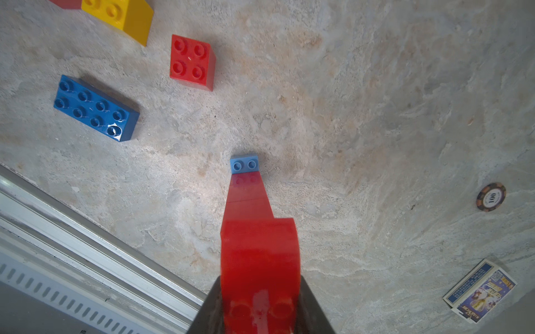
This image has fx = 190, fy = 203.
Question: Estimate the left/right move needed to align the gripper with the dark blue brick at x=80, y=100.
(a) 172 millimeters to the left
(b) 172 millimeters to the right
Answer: (a) 172 millimeters to the left

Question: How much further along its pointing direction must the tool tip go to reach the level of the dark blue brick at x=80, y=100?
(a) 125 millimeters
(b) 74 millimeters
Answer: (a) 125 millimeters

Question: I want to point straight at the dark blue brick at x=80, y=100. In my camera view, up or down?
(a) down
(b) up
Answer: (b) up

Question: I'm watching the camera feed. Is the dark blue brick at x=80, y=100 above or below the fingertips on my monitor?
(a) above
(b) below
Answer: (a) above

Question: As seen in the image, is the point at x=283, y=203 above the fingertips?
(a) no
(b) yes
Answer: (b) yes

